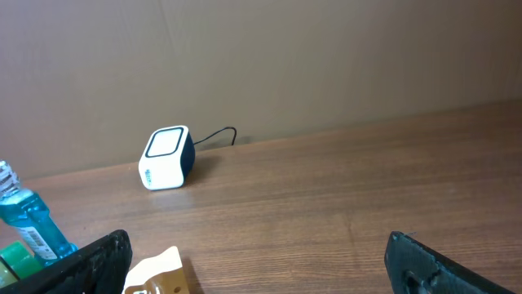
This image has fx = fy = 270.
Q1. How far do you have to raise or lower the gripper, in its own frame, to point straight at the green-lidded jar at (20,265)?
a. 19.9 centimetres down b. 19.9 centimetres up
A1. a.

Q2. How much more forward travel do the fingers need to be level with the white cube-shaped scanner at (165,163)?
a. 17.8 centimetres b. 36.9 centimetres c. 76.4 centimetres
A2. b.

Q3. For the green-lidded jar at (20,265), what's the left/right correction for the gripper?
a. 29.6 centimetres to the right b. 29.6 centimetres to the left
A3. b.

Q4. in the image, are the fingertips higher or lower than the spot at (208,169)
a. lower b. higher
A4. a.

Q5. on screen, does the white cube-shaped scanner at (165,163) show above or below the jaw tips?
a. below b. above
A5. b.

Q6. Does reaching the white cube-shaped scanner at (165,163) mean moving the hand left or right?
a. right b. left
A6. b.

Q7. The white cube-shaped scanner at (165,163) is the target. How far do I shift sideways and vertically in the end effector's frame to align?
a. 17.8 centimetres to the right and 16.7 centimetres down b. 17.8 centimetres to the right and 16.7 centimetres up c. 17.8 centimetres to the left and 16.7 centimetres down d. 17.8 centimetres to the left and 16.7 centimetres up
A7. c.

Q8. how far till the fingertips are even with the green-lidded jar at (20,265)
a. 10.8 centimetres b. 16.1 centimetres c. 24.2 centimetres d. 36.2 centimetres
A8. b.

